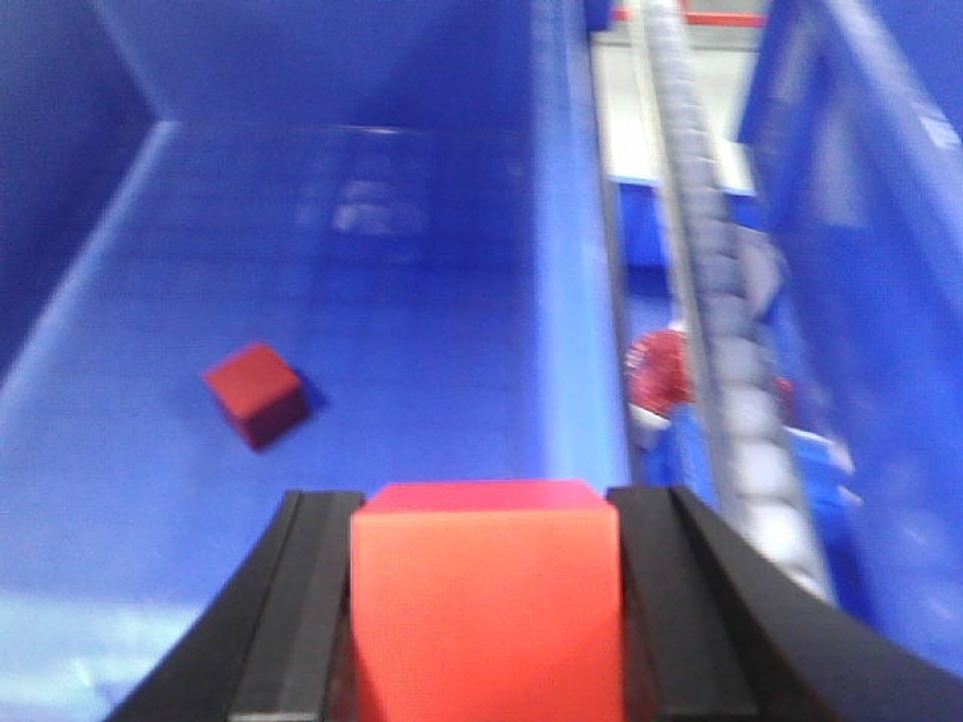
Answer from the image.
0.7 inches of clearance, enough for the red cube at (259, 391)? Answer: nope
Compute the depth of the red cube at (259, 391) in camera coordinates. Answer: about 0.378 metres
